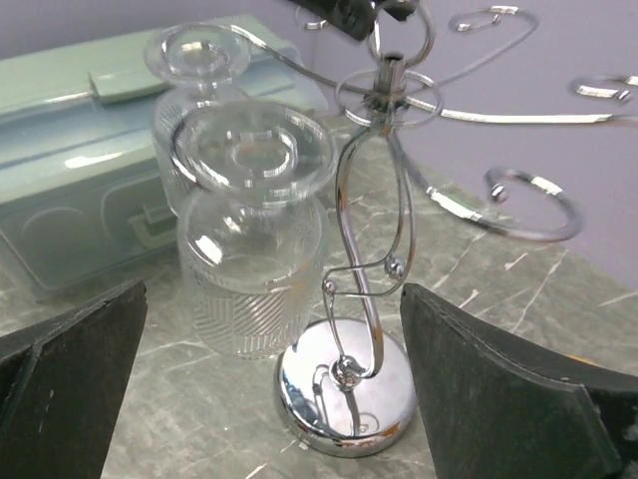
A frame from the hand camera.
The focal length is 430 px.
Query: From where this photo was taken, how far away is pixel (331, 253)? No need to be exact.
Result: 587 millimetres
Query: Give the depth of pixel (235, 249) relative to the camera. No need to be exact.
Result: 164 millimetres
Query: Which of the two, pixel (617, 101) or pixel (559, 197), is further from the camera?
Result: pixel (559, 197)
Query: Depth of pixel (213, 126) from the viewer? No need to be exact.
Result: 161 millimetres
